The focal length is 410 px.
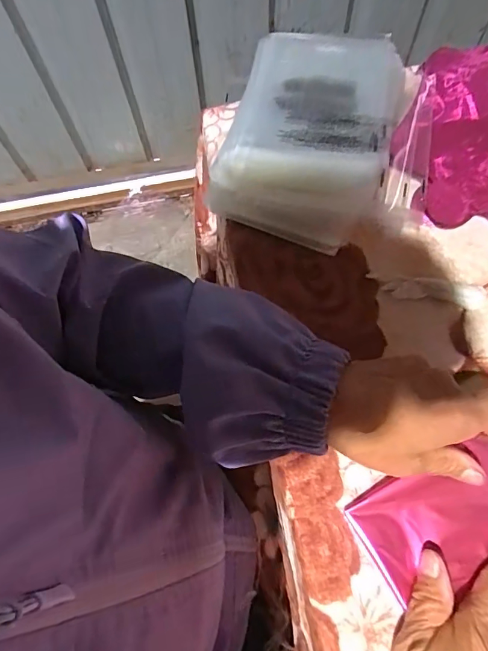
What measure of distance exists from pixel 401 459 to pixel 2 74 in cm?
121.8

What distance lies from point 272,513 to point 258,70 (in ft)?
1.59

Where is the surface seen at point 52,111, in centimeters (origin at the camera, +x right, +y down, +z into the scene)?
(-52.4, -58.4, 110.0)

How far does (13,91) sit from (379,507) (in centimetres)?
124.4

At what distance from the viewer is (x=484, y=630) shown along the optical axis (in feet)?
0.80

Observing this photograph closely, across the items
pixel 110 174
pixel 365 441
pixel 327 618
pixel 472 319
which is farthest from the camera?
pixel 110 174

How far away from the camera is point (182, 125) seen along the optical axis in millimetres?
1357

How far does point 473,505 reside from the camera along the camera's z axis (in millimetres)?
284

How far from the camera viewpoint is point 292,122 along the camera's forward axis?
1.297ft

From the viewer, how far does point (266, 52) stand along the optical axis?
1.451 feet

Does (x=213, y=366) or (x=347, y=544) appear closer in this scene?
(x=213, y=366)

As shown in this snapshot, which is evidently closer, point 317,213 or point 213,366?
point 213,366

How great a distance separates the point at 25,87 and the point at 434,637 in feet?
4.23

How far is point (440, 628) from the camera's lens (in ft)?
0.82

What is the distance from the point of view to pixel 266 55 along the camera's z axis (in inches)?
17.37

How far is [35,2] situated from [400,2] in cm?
105.4

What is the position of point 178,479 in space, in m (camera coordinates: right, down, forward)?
(-0.048, 0.111, 0.300)

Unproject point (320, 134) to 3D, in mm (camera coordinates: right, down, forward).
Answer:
(71, -179, 388)

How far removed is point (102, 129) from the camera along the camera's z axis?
52.68 inches

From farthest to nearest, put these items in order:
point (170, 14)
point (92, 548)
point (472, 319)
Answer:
point (170, 14) → point (472, 319) → point (92, 548)

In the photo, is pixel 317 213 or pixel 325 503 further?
pixel 317 213

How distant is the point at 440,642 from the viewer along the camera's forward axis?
243 millimetres

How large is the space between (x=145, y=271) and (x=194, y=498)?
0.17 m
